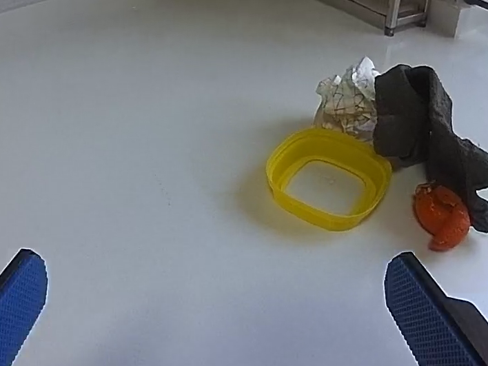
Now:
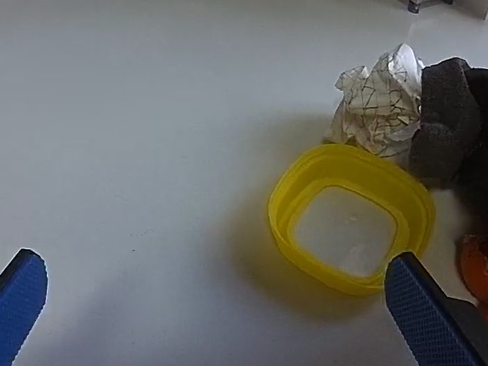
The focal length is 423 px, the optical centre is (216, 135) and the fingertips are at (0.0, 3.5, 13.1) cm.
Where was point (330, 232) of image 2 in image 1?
[315, 191]
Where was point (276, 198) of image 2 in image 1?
[271, 164]
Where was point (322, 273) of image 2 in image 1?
[308, 212]
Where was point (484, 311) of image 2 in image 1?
[436, 241]
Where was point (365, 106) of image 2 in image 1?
[336, 108]
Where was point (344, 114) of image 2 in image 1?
[323, 114]
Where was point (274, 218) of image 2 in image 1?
[270, 176]
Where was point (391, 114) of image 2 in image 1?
[356, 112]
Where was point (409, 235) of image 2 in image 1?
[374, 191]
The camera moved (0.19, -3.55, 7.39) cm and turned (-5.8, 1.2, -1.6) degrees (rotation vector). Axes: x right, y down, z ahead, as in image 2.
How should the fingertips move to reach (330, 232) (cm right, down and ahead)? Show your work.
Match in image 1: (315, 191)
Lens distortion: small
Without the rotation = (315, 191) rotated by (5.8, -1.2, 1.6) degrees = (304, 150)
Shift in y = 150 - 232 = -82 px
Pixels from centre = 150 - 135 = 15 px
Depth = (focal length · move down - pixels from centre · move ahead) / shift = (423 · (-3.55) - 15 · 7.39) / (-82) = (-1501.65 - 110.85) / (-82) = -1612.5 / (-82) = 19.7 cm
Right of the camera ≈ 5.5 cm
Down from the camera ≈ 4.7 cm
From the fingertips = (right, down, depth) - fingertips = (5.5, 4.7, 19.7) - (0.0, 3.5, 13.1) = (5.5, 1.2, 6.6) cm
If I closed now, would that point be between the fingertips? no
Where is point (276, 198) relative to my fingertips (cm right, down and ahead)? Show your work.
Match in image 1: (271, 164)
Lens distortion: small
Without the rotation = (271, 164) rotated by (5.8, -1.2, 1.6) degrees = (262, 123)
Shift in y = 123 - 198 = -75 px
Pixels from centre = 123 - 135 = -12 px
Depth = (focal length · move down - pixels from centre · move ahead) / shift = (423 · (-3.55) - (-12) · 7.39) / (-75) = (-1501.65 - (-88.68)) / (-75) = -1412.97 / (-75) = 18.8 cm
Right of the camera = (x - centre x) · depth / focal length = (276 - 216) · 18.8 / 423 = 2.7 cm
Down from the camera = (y - centre y) · depth / focal length = (198 - 135) · 18.8 / 423 = 2.8 cm
From the fingertips = (right, down, depth) - fingertips = (2.7, 2.8, 18.8) - (0.0, 3.5, 13.1) = (2.7, -0.7, 5.7) cm
If I closed now, would that point be between the fingertips? no
